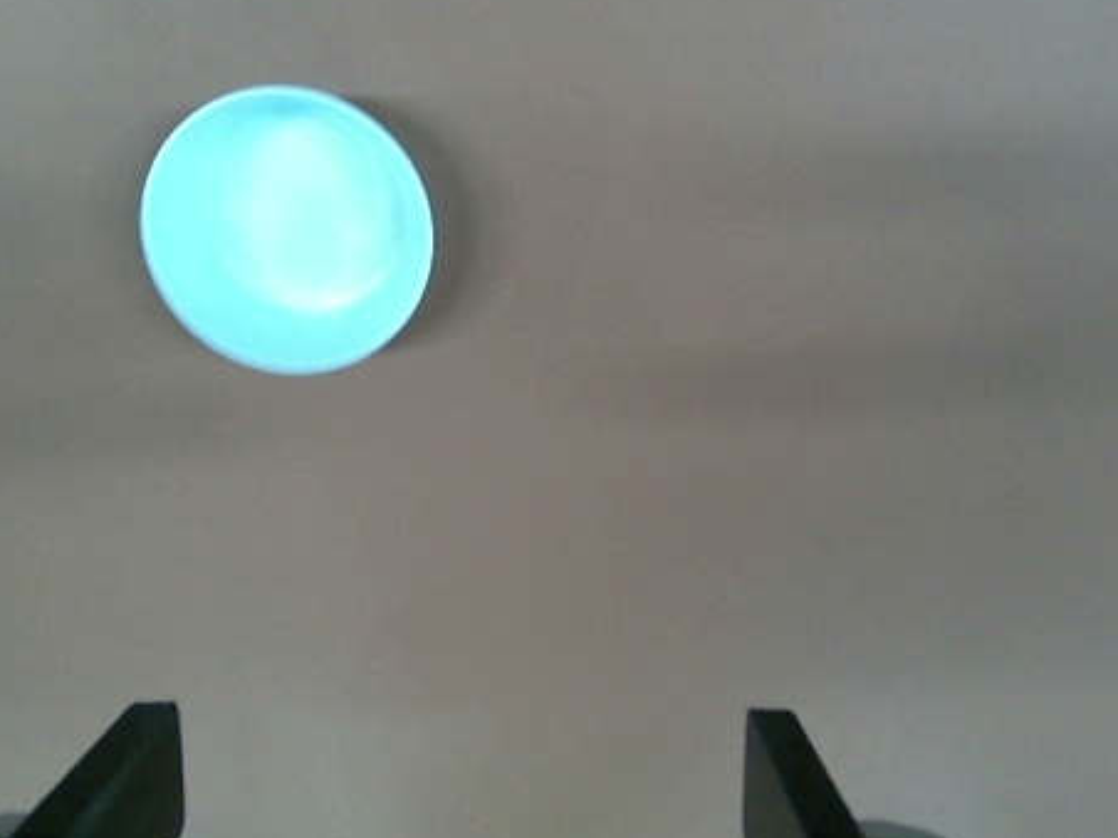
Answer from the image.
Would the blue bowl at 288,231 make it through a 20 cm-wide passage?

Yes

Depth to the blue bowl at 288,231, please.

43.5 cm

